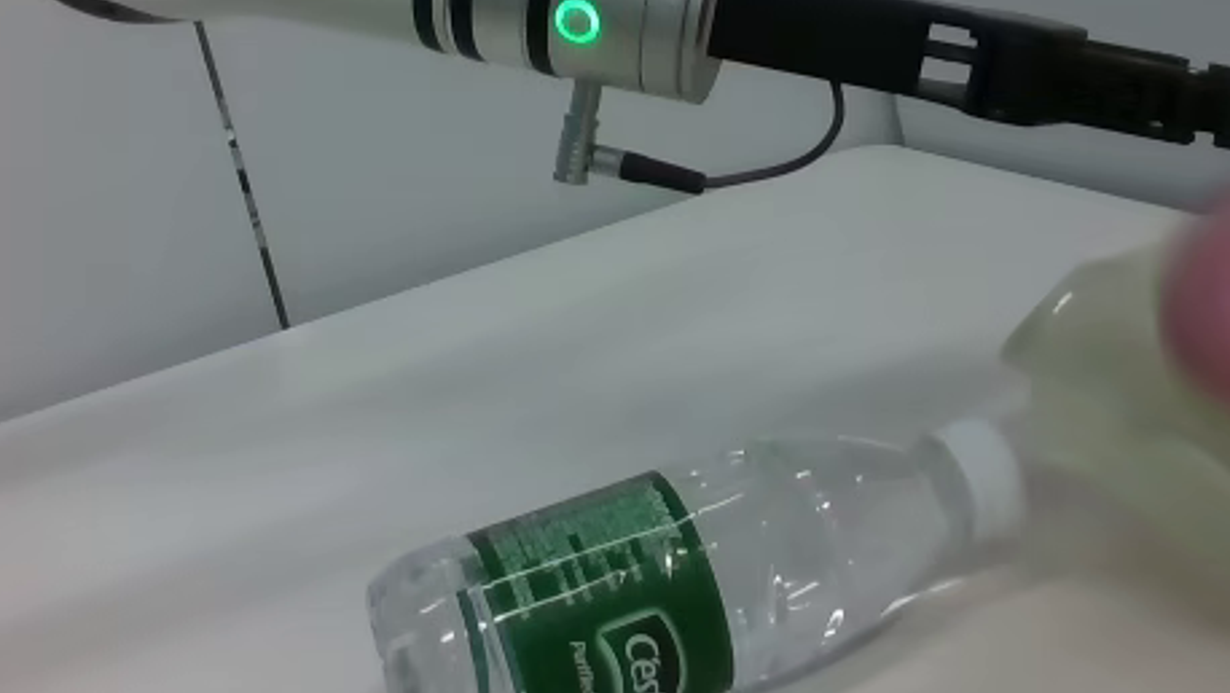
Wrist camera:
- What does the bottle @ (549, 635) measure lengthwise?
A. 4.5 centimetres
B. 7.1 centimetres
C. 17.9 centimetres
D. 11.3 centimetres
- C
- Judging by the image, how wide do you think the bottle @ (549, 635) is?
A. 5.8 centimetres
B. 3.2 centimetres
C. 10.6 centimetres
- A
